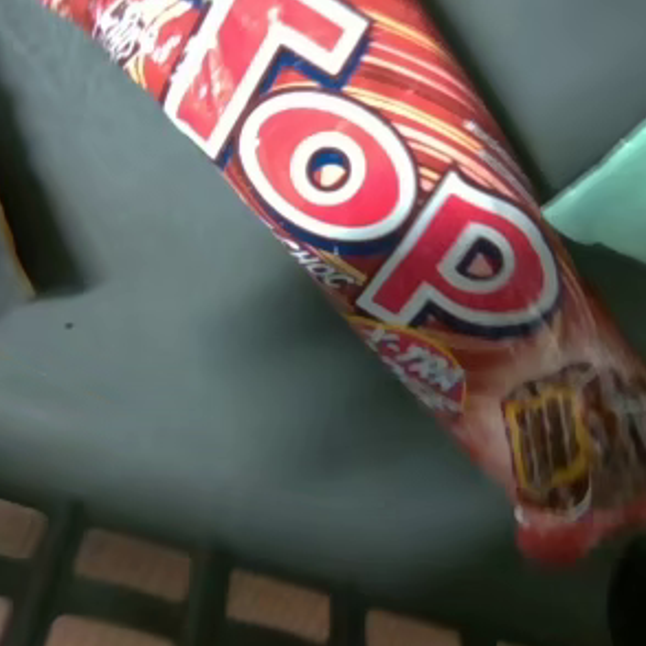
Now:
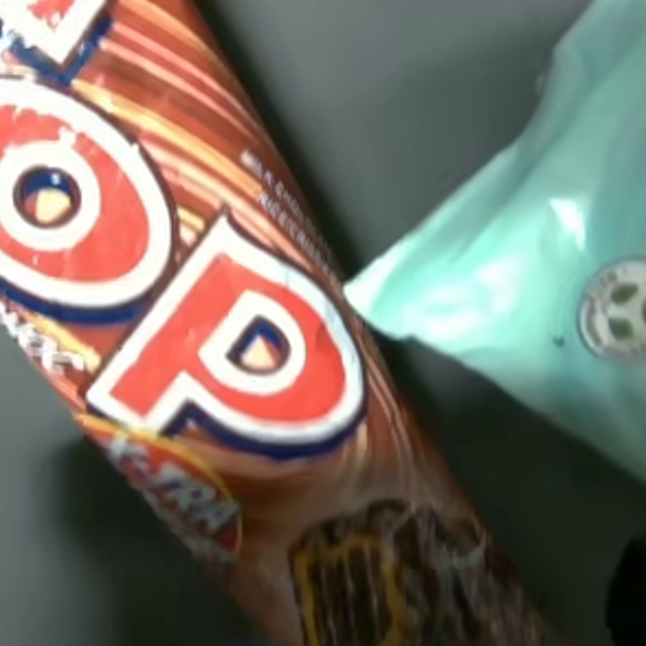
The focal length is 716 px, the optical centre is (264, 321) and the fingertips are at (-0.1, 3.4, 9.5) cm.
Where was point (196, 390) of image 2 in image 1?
[434, 293]
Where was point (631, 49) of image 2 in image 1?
out of view
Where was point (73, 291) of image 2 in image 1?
[347, 232]
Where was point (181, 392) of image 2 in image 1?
[423, 295]
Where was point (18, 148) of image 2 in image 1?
[308, 137]
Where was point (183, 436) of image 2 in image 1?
[425, 326]
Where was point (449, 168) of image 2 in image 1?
[628, 121]
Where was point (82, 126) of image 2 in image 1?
[351, 117]
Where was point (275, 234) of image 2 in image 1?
[491, 177]
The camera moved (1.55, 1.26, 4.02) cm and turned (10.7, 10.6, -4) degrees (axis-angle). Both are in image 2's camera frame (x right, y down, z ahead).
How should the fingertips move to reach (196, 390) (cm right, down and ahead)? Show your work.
Same point in image 1: (434, 293)
Lens distortion: small
Without the rotation = (434, 293) rotated by (-10.7, -10.6, 4) degrees = (296, 434)
Shift in x = 296 - 196 = 100 px
Pixels from centre = 296 - 264 = 32 px
Depth = (focal length * move right - pixels from centre * move ahead) / shift = (716 * 1.55 - 32 * 4.02) / 100 = (1109.8 - 128.64) / 100 = 981.16 / 100 = 9.8 cm
Right of the camera = (x - centre x) * depth / focal length = (196 - 264) * 9.8 / 716 = -0.9 cm
Down from the camera = (y - centre y) * depth / focal length = (390 - 321) * 9.8 / 716 = 0.9 cm
Offset = (right, down, depth) - fingertips = (-0.9, 0.9, 9.8) - (-0.1, 3.4, 9.5) = (-0.8, -2.5, 0.3) cm
Between the fingers? no
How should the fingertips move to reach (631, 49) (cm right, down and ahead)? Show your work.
Same point in image 1: out of view, so can't triangulate
Estimated depth: about 9.2 cm
Right of the camera = (x - centre x) * depth / focal length = (631 - 264) * 9.2 / 716 = 4.7 cm
Down from the camera = (y - centre y) * depth / focal length = (49 - 321) * 9.2 / 716 = -3.5 cm
Offset = (right, down, depth) - fingertips = (4.7, -3.5, 9.2) - (-0.1, 3.4, 9.5) = (4.8, -6.9, -0.3) cm
Between the fingers? no
